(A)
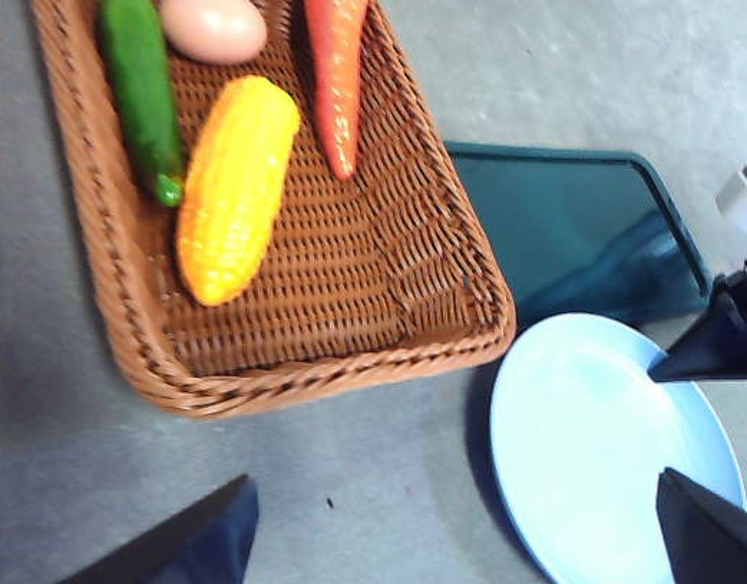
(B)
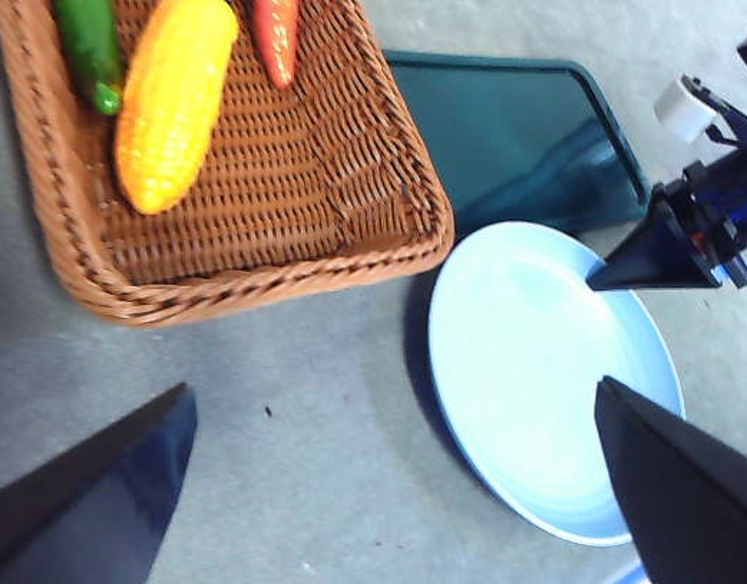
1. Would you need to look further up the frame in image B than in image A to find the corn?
Yes
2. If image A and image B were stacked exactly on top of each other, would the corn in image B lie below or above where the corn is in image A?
Above
